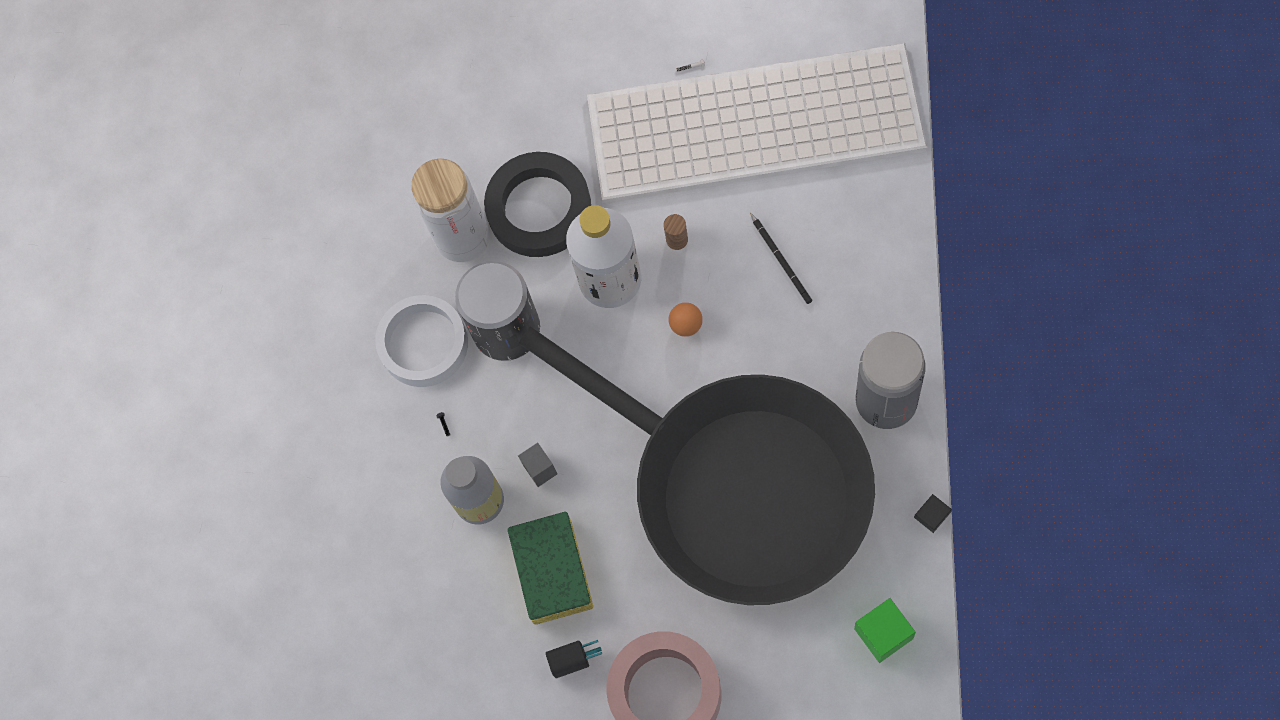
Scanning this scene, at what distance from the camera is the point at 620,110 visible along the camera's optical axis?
1.972 m

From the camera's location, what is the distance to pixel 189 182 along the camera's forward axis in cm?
200.5

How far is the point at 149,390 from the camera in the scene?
1928 mm

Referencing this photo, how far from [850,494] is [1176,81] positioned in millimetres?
1403

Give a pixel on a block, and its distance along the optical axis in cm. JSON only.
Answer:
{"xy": [537, 464], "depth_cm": 182.5}

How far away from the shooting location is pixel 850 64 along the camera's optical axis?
1971 mm

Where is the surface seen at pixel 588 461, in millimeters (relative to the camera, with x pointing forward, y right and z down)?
(1863, -54, 106)

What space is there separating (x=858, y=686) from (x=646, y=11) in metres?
0.795

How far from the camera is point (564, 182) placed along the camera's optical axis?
6.410ft

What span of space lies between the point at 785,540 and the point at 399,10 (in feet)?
2.505

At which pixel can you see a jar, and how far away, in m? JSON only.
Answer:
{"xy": [890, 380], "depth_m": 1.725}

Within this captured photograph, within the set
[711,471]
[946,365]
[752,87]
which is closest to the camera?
[711,471]

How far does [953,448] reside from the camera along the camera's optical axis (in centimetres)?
273.9

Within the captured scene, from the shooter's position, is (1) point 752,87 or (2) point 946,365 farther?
(2) point 946,365

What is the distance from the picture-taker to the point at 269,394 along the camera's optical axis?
75.42 inches

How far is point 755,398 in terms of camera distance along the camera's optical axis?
6.070ft

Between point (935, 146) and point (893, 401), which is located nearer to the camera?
point (893, 401)

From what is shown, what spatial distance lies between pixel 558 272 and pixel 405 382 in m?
0.204

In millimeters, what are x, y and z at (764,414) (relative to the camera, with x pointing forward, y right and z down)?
(1860, 130, 57)
